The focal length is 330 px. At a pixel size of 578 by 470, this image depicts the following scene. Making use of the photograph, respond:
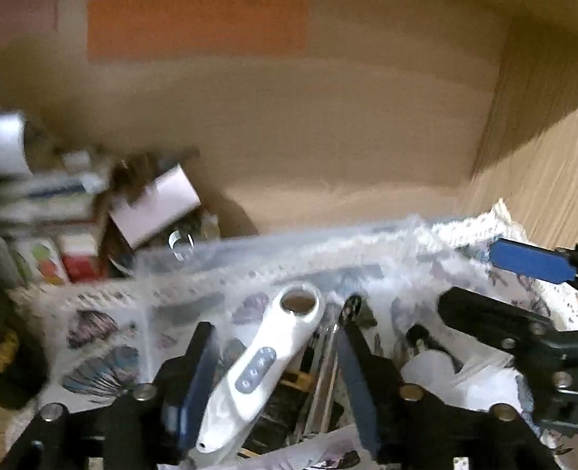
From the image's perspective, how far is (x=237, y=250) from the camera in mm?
247

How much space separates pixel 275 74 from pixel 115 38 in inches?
6.21

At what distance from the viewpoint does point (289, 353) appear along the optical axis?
0.729 ft

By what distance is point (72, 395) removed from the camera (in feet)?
0.573

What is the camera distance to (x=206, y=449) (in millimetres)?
164

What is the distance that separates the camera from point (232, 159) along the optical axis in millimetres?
331

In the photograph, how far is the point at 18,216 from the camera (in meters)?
0.159

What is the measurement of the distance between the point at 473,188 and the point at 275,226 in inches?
13.21

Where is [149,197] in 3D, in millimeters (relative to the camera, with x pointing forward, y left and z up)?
(245, 112, 31)

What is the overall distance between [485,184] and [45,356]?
23.53 inches

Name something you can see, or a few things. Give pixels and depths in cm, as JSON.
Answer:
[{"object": "clutter", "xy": [66, 224], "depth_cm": 18.9}]

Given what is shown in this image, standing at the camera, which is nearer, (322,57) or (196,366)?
(196,366)

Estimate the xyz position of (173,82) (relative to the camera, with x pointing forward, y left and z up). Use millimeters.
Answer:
(264, 105, 142)

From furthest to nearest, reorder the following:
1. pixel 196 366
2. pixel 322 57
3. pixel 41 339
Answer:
pixel 322 57
pixel 41 339
pixel 196 366

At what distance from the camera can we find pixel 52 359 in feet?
0.648

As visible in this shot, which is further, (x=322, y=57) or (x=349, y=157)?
(x=349, y=157)

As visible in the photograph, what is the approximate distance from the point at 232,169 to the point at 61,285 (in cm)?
20.7

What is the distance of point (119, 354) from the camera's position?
213 mm
